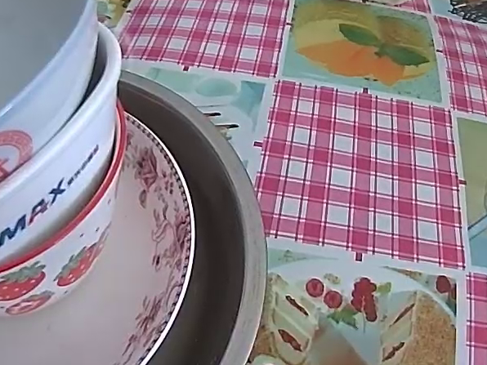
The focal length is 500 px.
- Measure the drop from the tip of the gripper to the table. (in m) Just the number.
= 0.099
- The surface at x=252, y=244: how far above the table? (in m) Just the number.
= 0.055
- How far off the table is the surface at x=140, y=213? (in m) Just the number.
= 0.034
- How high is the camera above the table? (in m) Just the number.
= 0.228
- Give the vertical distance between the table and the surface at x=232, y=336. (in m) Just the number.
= 0.055
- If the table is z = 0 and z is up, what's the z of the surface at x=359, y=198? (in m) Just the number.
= 0.000
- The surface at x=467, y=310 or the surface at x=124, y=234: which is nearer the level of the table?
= surface at x=467, y=310
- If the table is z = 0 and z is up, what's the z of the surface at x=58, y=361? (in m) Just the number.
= 0.034
